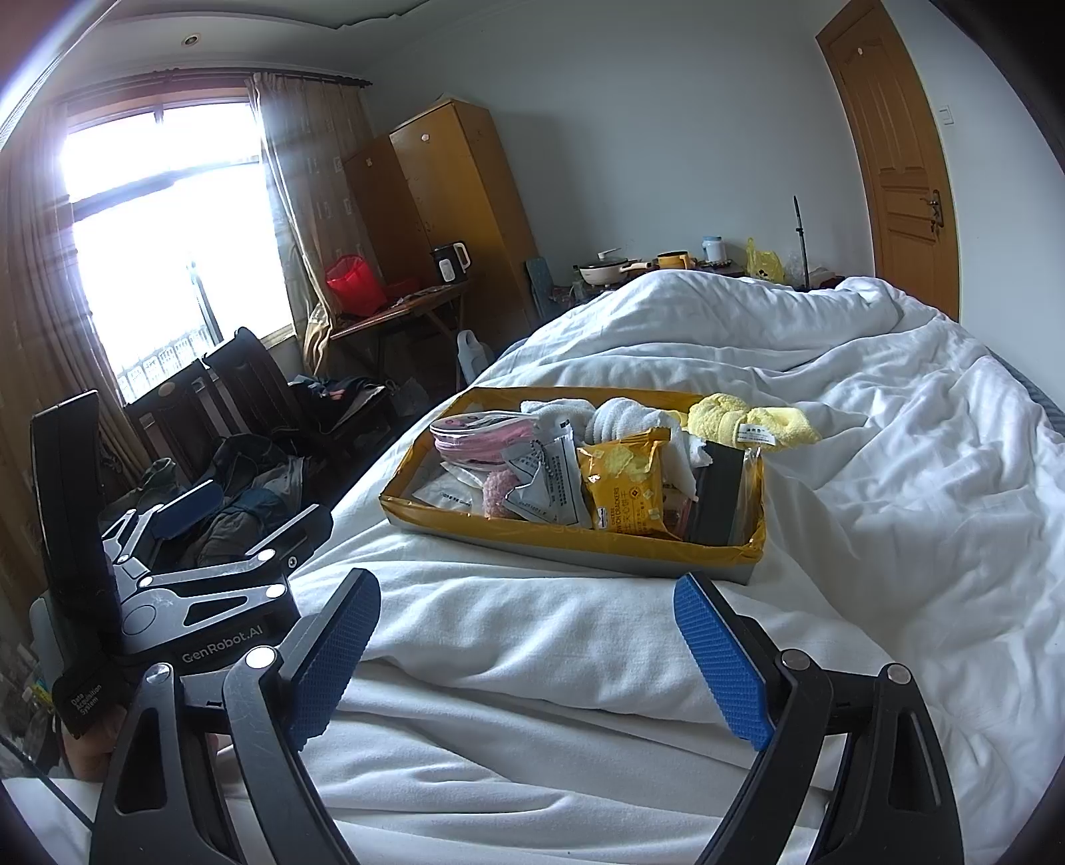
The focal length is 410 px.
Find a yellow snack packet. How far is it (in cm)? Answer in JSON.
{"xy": [622, 489], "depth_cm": 25.7}
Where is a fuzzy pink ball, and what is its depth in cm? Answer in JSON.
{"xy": [496, 496], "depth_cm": 28.4}
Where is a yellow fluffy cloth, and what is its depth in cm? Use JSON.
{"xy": [752, 415], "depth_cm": 28.4}
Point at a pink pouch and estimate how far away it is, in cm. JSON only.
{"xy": [480, 431], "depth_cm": 31.0}
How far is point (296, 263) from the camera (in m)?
1.766
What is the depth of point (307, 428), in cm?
140.7
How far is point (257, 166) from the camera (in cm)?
149.9
